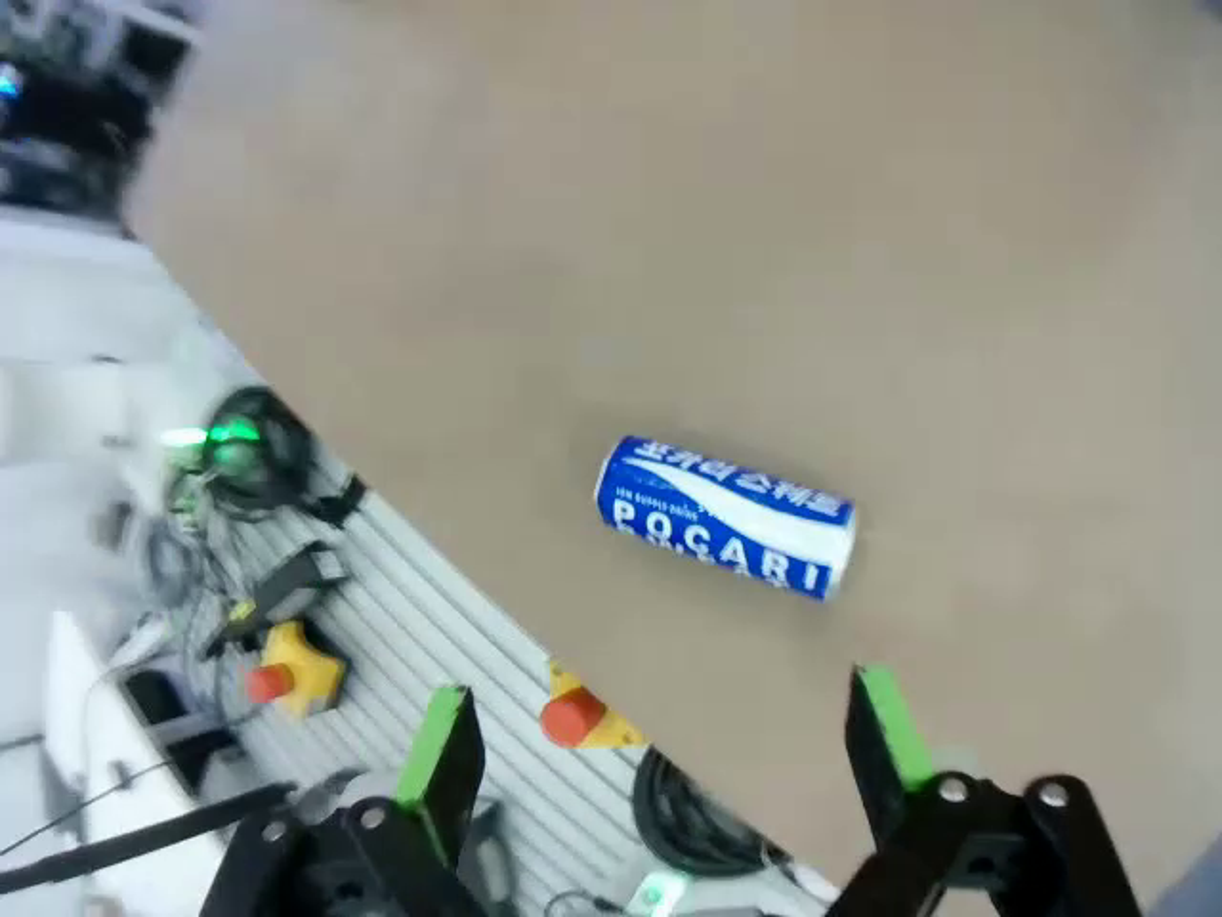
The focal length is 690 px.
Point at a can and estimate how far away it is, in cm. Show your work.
Position in the image: (726, 518)
Opposite edges: (601, 473), (849, 556)
Apparent span = √((849 − 601)² + (556 − 473)²) = 262 px
True span ≈ 13.7 cm
Depth = focal length × true span ÷ apparent span = 690 × 13.7 ÷ 262 = 36.1 cm
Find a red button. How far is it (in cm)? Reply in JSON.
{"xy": [571, 719], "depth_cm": 46.7}
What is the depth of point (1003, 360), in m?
0.324
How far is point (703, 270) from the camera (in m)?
0.392
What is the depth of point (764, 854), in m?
0.472
